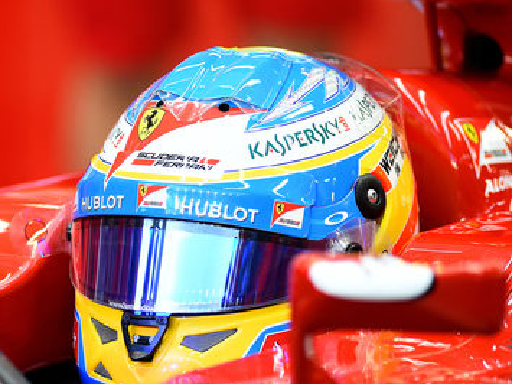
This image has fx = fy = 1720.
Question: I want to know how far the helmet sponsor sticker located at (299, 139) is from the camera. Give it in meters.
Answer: 1.47 meters

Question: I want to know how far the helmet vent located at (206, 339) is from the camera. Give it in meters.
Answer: 1.41 meters

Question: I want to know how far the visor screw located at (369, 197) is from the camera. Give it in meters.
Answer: 1.48 meters

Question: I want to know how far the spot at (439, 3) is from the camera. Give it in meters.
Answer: 1.91 meters

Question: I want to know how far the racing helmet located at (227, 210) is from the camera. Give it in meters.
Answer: 1.41 meters

